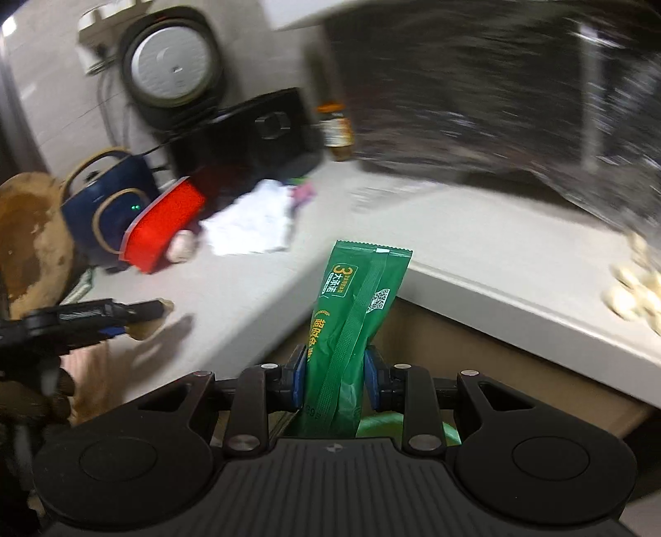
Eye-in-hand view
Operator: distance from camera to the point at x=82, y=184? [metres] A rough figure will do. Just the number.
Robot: 0.46
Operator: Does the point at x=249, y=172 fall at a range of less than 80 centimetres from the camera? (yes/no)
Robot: Yes.
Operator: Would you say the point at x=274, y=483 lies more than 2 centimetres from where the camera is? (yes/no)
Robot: Yes.
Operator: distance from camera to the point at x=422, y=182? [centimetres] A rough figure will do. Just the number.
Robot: 42
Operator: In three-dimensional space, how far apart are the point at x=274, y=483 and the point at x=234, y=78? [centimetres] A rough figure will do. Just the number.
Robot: 85
